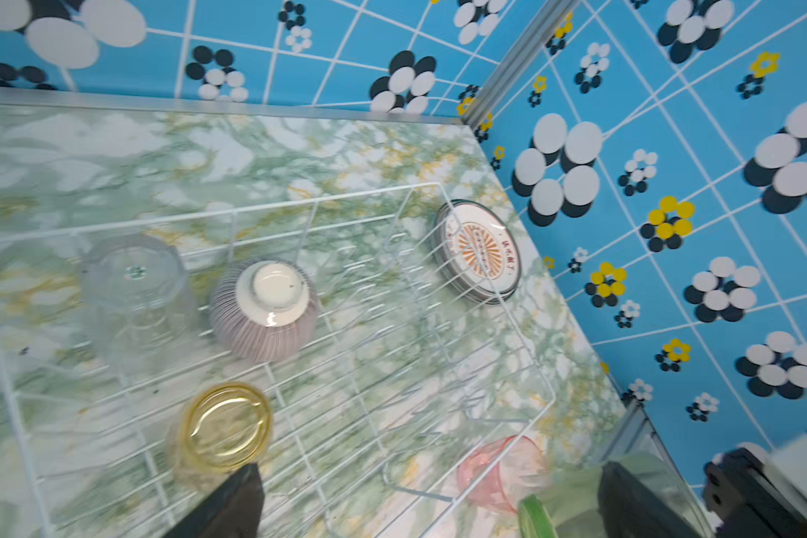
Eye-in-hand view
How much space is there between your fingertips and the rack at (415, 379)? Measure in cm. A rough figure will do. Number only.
41
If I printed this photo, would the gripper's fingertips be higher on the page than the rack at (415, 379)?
no
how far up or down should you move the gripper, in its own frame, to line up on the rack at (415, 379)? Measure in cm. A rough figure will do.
down 25
